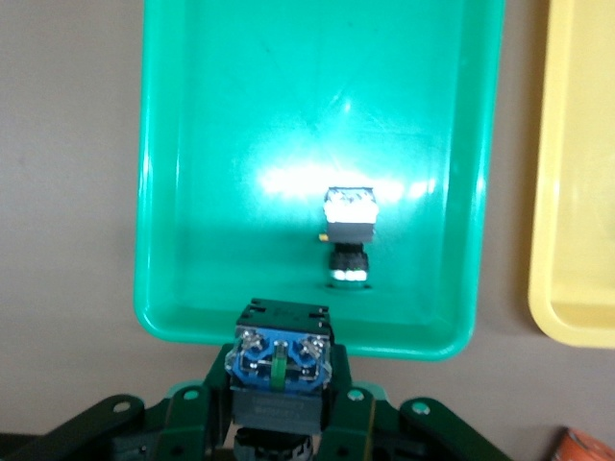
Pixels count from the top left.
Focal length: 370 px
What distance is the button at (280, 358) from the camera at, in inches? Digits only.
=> 5.0
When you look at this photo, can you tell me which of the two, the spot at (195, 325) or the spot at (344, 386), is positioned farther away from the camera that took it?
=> spot at (195, 325)
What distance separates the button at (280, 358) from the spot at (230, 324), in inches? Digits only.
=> 6.6
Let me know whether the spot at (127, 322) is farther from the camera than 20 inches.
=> no
